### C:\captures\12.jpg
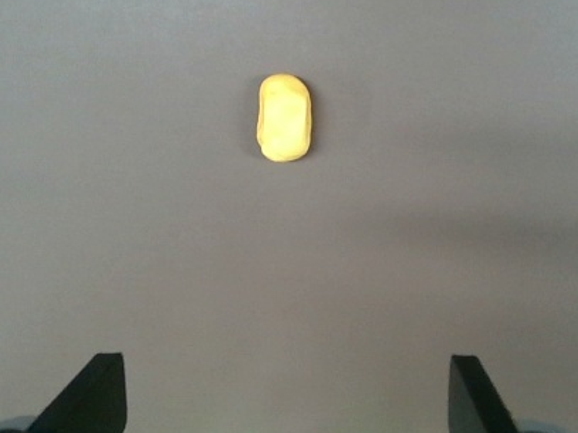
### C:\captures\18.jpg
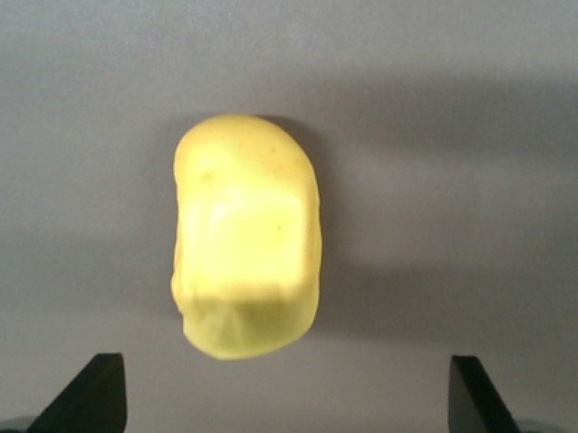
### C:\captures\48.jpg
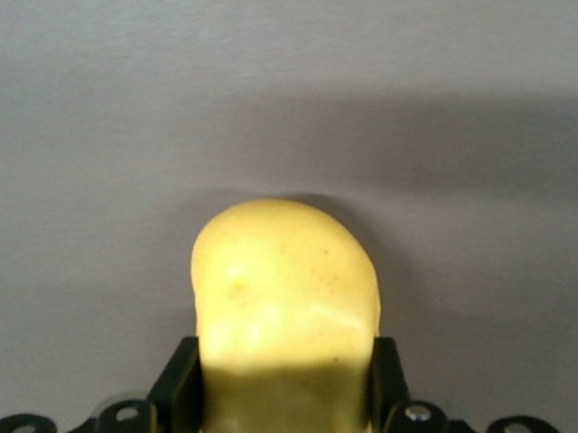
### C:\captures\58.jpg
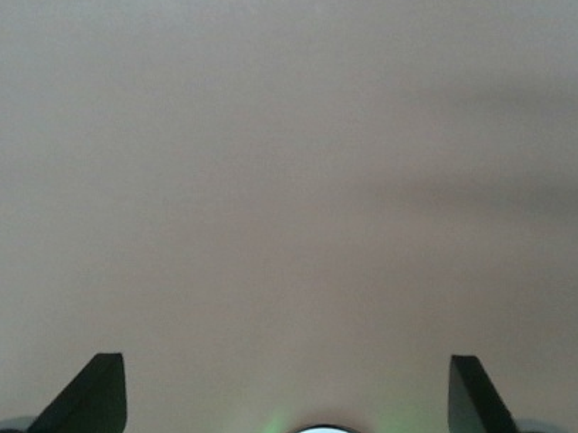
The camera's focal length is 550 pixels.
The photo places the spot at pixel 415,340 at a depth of 66.2 centimeters.
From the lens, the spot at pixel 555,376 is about 65.2 centimeters away.
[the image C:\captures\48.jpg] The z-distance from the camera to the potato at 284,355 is 13.6 centimeters.
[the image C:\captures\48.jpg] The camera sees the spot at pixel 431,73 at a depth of 15.3 centimeters.
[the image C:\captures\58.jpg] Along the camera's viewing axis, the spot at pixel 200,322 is 69.5 centimeters out.
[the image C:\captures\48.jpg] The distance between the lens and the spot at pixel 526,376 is 17.0 centimeters.
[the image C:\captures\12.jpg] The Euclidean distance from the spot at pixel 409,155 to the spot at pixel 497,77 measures 12.5 centimeters.
